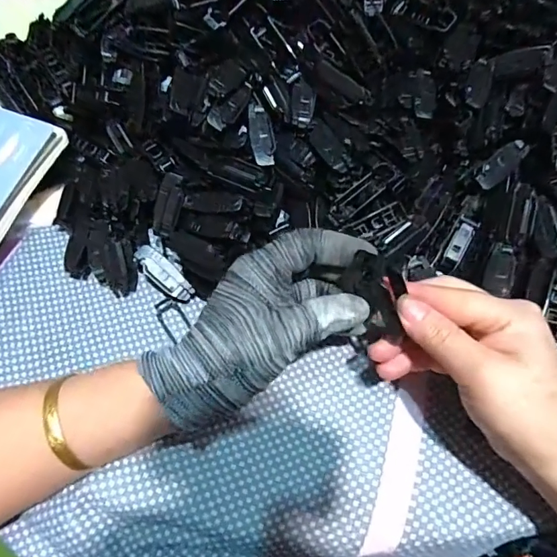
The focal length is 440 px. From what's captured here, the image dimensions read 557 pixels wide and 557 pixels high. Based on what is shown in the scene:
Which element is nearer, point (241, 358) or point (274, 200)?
point (241, 358)

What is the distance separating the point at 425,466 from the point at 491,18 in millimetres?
323

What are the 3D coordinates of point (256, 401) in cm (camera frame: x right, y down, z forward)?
(-1.5, 8.1, 29.2)

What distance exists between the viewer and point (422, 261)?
1.061 ft

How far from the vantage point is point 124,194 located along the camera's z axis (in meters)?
0.321

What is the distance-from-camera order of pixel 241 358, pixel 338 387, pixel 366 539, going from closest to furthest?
pixel 241 358, pixel 366 539, pixel 338 387

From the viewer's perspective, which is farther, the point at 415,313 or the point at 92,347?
the point at 92,347

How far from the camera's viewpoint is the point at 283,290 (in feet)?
0.790

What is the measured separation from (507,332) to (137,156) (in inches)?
11.02

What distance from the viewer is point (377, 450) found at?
27.4cm

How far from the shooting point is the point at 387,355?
25.1 cm

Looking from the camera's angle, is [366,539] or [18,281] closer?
[366,539]

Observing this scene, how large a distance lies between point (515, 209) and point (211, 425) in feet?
0.834

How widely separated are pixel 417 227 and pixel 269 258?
0.130 metres

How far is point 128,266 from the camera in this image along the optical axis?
1.045ft

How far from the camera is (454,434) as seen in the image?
0.279m

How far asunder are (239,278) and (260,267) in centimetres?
1.3

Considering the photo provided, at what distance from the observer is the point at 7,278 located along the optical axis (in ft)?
1.089

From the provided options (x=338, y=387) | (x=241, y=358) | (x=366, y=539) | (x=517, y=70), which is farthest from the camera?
(x=517, y=70)

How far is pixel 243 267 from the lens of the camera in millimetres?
236

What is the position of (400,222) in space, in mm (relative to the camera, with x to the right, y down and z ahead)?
(86, -40, 312)

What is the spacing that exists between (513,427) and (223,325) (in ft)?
0.461

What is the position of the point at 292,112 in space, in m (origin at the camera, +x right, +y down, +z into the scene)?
(0.010, -0.120, 0.319)
